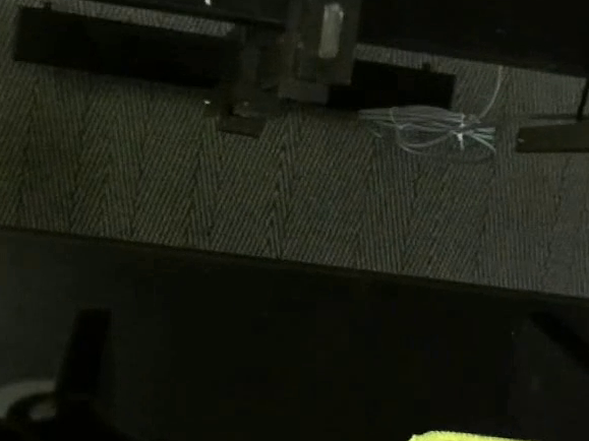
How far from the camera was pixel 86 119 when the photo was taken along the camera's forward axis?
1.089 metres

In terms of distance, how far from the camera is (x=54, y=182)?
1086 millimetres

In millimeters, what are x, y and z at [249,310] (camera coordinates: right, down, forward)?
(-23, 45, 373)

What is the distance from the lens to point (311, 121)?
116.6cm

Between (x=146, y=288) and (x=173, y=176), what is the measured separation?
77.8cm

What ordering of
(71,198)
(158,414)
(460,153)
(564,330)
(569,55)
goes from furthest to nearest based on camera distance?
(460,153) > (71,198) > (158,414) > (569,55) > (564,330)

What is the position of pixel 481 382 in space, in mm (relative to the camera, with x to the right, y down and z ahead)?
(95, 84, 406)

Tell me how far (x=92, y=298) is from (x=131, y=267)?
0.025 metres

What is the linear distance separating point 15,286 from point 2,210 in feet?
2.596

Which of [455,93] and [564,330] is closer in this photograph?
[564,330]

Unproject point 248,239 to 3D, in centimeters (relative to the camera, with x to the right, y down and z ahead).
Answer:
(-7.3, 2.9, 115.9)

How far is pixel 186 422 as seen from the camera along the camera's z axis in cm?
37.0

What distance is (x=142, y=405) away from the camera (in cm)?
36.4

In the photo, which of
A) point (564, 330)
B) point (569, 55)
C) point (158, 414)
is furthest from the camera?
point (158, 414)

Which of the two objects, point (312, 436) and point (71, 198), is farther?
point (71, 198)

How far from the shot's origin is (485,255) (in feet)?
4.086

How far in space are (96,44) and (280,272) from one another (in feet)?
2.621

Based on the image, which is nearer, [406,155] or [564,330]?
[564,330]

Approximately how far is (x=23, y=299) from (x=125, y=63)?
78.8 centimetres

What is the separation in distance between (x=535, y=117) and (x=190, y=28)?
1.786 ft

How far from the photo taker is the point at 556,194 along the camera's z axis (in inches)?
49.73

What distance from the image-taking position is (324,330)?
1.256 ft

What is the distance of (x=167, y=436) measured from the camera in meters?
0.368
